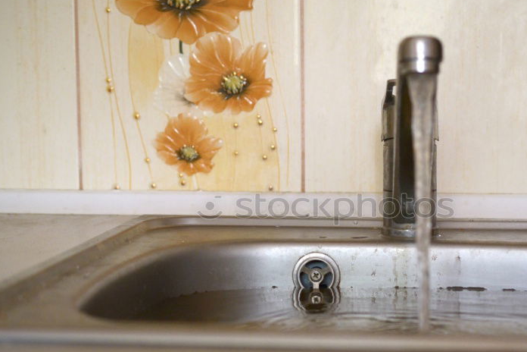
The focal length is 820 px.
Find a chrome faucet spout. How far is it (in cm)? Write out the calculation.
Pixel: (403, 135)
Opposite edges: (397, 237), (416, 36)
Size in the image = sqrt((416 - 397)^2 + (237 - 36)^2) = 202 px
True size ≈ 20.0 cm
Depth = focal length * true size / size in the image = 820 * 20.0 / 202 = 81.2 cm
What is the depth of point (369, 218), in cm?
95.1
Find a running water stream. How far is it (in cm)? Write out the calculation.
Pixel: (422, 185)
Opposite edges: (422, 73), (425, 331)
Size in the image = sqrt((425 - 422)^2 + (331 - 73)^2) = 258 px
True size ≈ 20.0 cm
Depth = focal length * true size / size in the image = 820 * 20.0 / 258 = 63.6 cm
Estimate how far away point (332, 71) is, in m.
0.947
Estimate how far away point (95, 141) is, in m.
0.973
